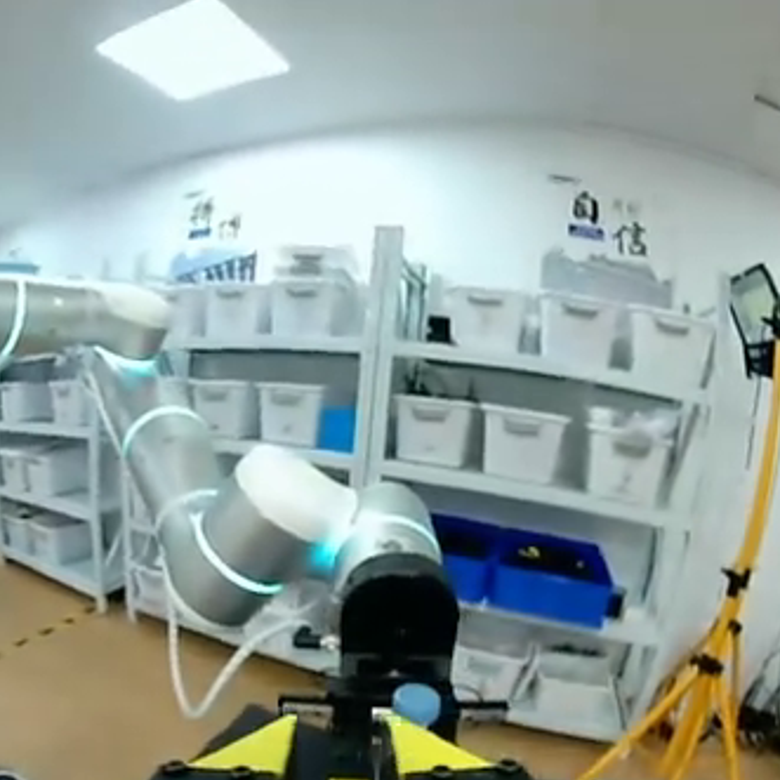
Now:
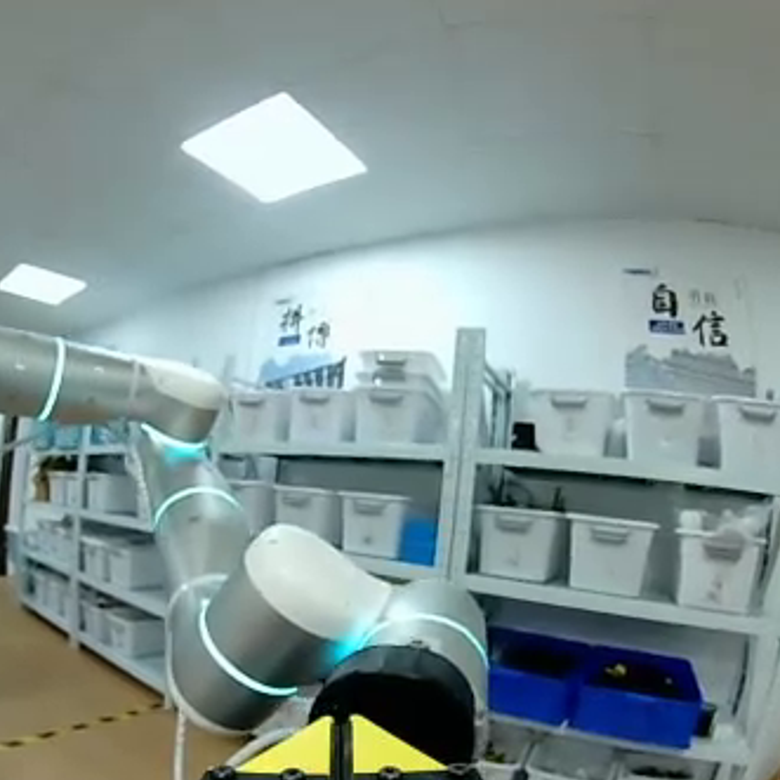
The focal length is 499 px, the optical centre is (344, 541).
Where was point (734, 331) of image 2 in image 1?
[654, 241]
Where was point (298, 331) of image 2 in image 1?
[208, 224]
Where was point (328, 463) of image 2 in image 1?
[245, 355]
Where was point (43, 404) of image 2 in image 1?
[6, 341]
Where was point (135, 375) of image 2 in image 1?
[91, 302]
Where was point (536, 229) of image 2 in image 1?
[460, 130]
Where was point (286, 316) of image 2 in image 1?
[196, 210]
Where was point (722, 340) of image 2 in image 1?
[641, 250]
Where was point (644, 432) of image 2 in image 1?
[558, 332]
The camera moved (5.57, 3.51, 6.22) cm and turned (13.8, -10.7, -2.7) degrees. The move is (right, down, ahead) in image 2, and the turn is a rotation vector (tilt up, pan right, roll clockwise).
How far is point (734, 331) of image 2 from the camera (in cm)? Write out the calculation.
In image 1: (654, 241)
Lens distortion: too large to triangulate
Estimated depth: about 144.7 cm
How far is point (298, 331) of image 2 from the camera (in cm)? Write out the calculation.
In image 1: (208, 224)
Lens distortion: too large to triangulate
Estimated depth: about 265.5 cm
